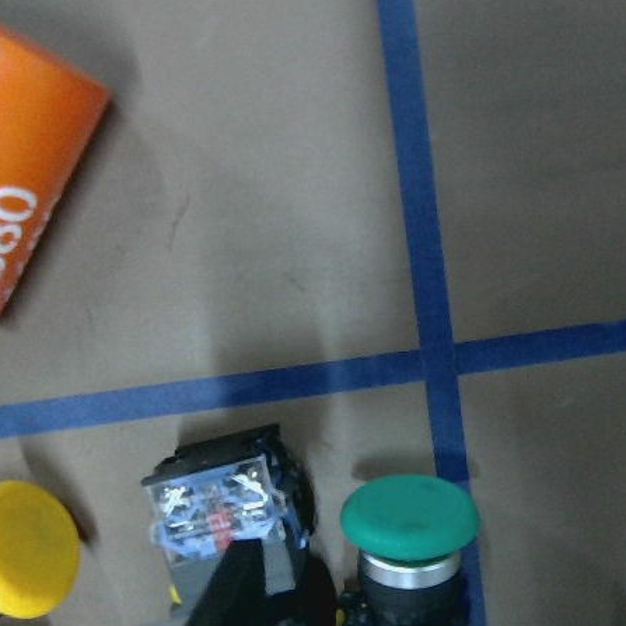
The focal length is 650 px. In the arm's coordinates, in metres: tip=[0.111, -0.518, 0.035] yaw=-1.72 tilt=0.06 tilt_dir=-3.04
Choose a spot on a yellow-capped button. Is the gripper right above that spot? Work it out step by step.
Yellow-capped button: pixel (16, 532)
Spot straight below the gripper: (445, 514)
Gap right in the picture ≈ -0.118 m
Gap up in the picture ≈ -0.004 m
Picture right, in the arm's axes = (cos(yaw), sin(yaw)) = (cos(-1.72), sin(-1.72)) = (-0.149, -0.989)
Picture up, in the arm's axes = (-sin(yaw), cos(yaw)) = (0.989, -0.149)
Move = gap right × picture right + gap up × picture up = -0.118 × (-0.149, -0.989) + (-0.004) × (0.989, -0.149) = (0.014, 0.117) m
Goal = tip + move = (0.111, -0.518) + (0.014, 0.117) = (0.125, -0.401) m
Length of the move = √(0.014² + 0.117²) = 0.118 m
Lined up (within 0.02 m)? 0.118 ≥ 0.02, so no
